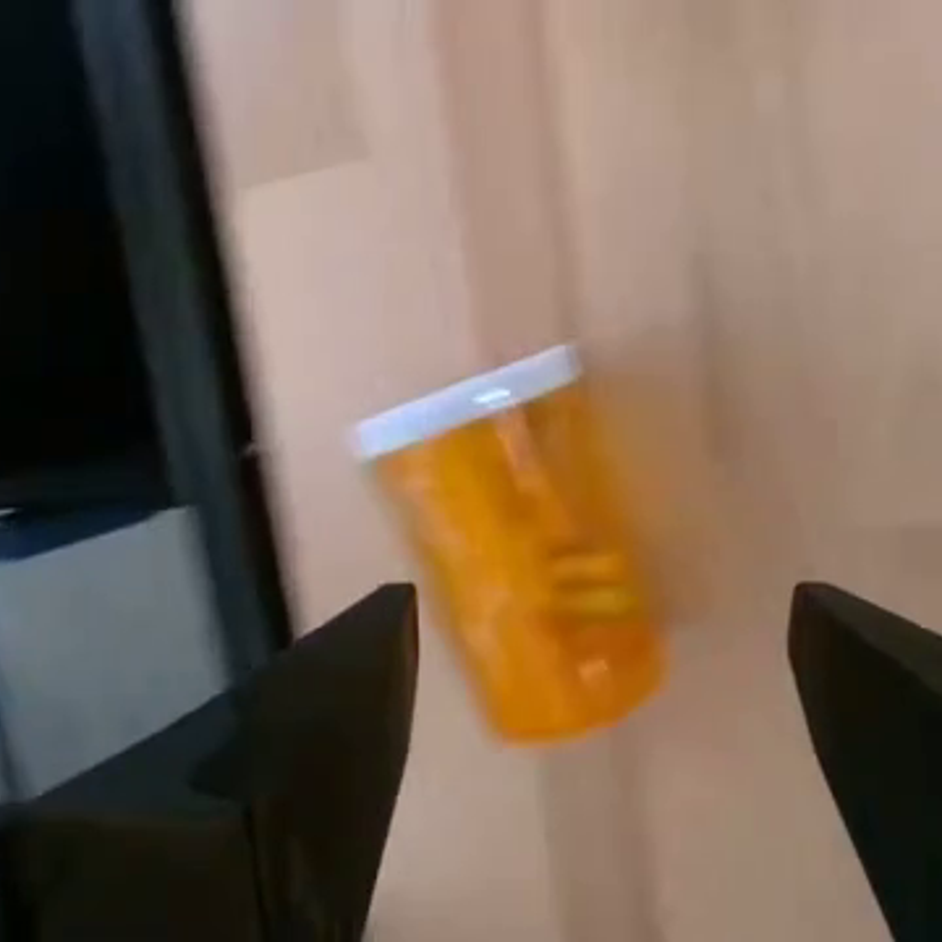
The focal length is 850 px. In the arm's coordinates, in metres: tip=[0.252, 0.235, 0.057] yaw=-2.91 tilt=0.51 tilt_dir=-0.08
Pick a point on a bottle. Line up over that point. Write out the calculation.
Bottle: pixel (524, 571)
Going straight down, the gripper lands at: (756, 508)
Gap right in the picture: about -0.034 m
Gap up in the picture: about -0.009 m
Picture right, in the arm's axes = (cos(yaw), sin(yaw)) = (cos(-2.91), sin(-2.91)) = (-0.973, -0.230)
Picture up, in the arm's axes = (-sin(yaw), cos(yaw)) = (0.230, -0.973)
Move = gap right * picture right + gap up * picture up = -0.034 * (-0.973, -0.230) + (-0.009) * (0.230, -0.973) = (0.031, 0.017) m
Target = tip + move = (0.252, 0.235) + (0.031, 0.017) = (0.283, 0.252) m
Length of the move = sqrt(0.031^2 + 0.017^2) = 0.035 m
Lined up before moving (within 0.02 m)? 0.035 >= 0.02, so no
